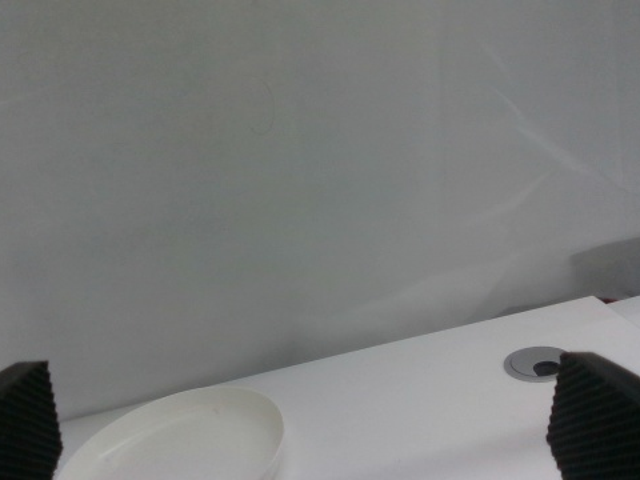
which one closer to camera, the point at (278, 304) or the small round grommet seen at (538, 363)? small round grommet seen at (538, 363)
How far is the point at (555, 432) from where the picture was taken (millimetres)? 122
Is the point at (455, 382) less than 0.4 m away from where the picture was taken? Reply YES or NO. NO
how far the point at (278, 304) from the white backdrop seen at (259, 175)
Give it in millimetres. 134
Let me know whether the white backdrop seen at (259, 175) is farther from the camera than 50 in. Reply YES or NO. NO
